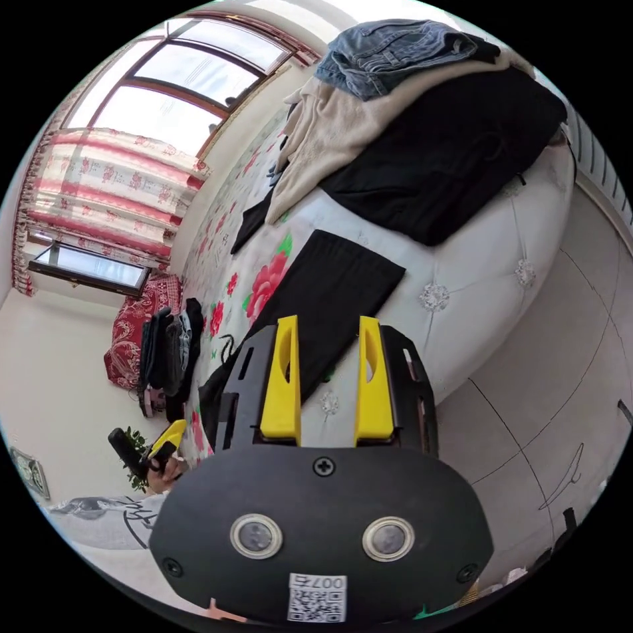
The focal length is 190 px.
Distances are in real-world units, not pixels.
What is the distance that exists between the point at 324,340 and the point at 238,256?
690 millimetres

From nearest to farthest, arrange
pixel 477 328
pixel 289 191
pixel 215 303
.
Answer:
pixel 477 328 → pixel 289 191 → pixel 215 303

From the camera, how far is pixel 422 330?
0.241m

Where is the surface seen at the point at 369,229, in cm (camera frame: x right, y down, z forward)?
(10.5, -17.3, 34.1)

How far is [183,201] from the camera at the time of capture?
1572mm

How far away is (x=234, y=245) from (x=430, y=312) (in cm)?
90.3

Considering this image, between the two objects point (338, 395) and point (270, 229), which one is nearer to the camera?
point (338, 395)

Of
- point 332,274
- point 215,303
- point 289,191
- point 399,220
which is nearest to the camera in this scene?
point 399,220

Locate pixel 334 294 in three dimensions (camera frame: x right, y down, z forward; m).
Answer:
(0.035, -0.043, 0.356)

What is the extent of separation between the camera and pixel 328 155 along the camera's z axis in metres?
0.440

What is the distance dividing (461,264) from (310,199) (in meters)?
0.468

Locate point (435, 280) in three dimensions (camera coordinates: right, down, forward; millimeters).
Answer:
(175, -55, 241)

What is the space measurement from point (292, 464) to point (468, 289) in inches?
11.06

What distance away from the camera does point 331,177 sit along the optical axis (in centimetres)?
44.8

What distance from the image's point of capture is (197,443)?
0.854m

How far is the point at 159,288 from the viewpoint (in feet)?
5.973

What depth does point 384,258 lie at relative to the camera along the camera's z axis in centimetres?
30.0

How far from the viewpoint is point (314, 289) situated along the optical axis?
0.397 m

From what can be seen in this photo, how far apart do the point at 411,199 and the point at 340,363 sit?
31.7 centimetres

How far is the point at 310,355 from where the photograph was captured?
35.7 centimetres

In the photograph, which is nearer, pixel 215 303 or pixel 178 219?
pixel 215 303

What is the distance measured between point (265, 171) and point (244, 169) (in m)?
0.886

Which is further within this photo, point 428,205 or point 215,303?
point 215,303
